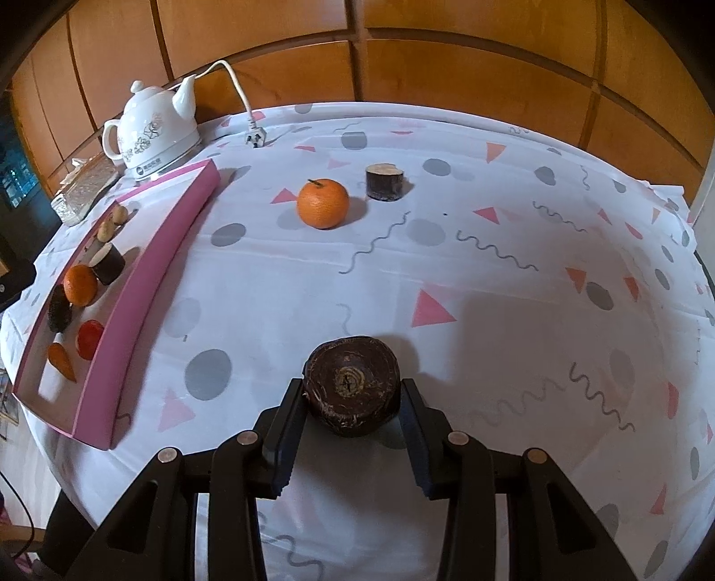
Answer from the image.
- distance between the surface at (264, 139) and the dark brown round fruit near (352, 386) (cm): 37.5
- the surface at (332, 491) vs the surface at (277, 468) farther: surface at (332, 491)
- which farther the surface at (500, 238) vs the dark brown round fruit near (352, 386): surface at (500, 238)
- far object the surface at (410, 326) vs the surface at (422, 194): surface at (422, 194)
